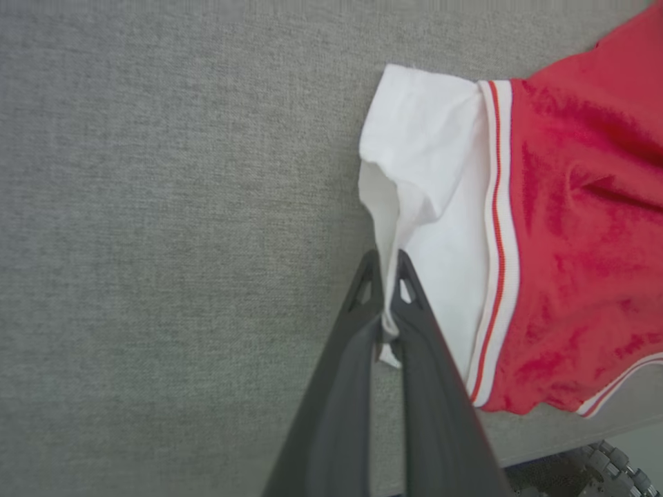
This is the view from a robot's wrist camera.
Question: Please tell me the depth of the surface at [411, 126] as seen from the camera. Give it in millimetres.
Answer: 151 mm.

Question: I want to know how far the garment at [623, 227] is from the camera. Give it in millimetres.
Answer: 177 mm.

Question: Pick the farther one: the surface at [466, 328] or the surface at [110, 230].
Answer: The surface at [466, 328].

